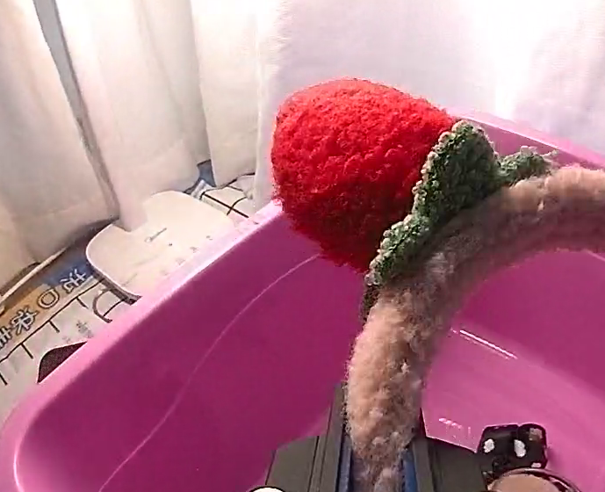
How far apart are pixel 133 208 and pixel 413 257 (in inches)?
20.16

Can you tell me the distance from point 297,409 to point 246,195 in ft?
1.035

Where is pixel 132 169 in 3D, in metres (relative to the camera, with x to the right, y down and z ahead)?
(-0.188, -0.084, 0.570)

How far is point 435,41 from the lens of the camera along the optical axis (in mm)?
396

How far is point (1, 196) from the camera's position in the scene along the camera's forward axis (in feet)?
1.750

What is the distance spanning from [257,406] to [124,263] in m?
0.280

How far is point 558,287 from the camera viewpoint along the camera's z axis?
0.352 meters

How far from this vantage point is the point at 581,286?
33.8cm

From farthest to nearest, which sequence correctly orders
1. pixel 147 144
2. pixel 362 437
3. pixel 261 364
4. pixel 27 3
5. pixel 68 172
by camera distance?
pixel 147 144
pixel 68 172
pixel 27 3
pixel 261 364
pixel 362 437

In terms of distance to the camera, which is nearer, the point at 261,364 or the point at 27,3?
the point at 261,364

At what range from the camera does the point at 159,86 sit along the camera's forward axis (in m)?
0.578

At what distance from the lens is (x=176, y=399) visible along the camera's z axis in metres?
0.274

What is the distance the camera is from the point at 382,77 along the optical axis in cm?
40.4

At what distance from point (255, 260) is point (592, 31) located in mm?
234

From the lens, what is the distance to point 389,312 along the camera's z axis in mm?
99

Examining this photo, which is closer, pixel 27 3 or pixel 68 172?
pixel 27 3

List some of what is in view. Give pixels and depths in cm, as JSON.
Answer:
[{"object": "small dark hair accessory", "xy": [515, 446], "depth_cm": 33.3}, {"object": "pink plastic bin", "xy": [95, 424], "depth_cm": 23.5}]

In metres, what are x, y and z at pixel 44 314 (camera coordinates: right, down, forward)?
(-0.279, 0.069, 0.529)
